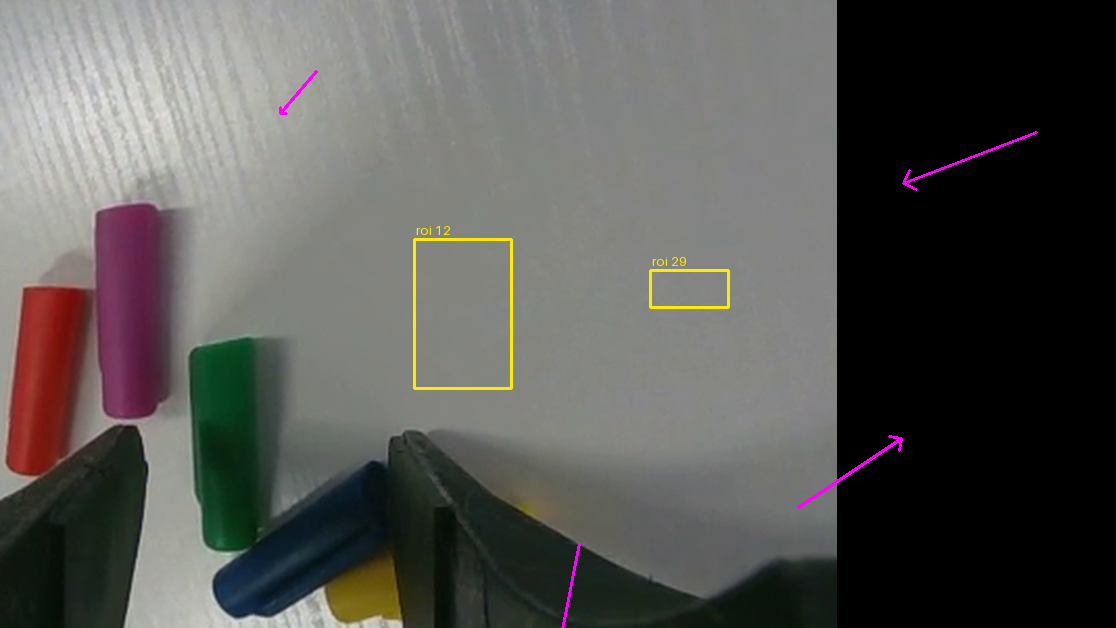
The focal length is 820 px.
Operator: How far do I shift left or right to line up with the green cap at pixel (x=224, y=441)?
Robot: 1.1 cm left
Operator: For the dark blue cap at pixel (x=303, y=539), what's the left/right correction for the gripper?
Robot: 0.4 cm right
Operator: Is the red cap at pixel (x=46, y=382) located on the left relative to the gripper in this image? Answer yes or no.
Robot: Yes
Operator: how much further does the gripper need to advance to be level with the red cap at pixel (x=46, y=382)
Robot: 2.0 cm
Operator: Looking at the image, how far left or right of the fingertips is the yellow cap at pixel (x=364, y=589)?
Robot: 1.5 cm right
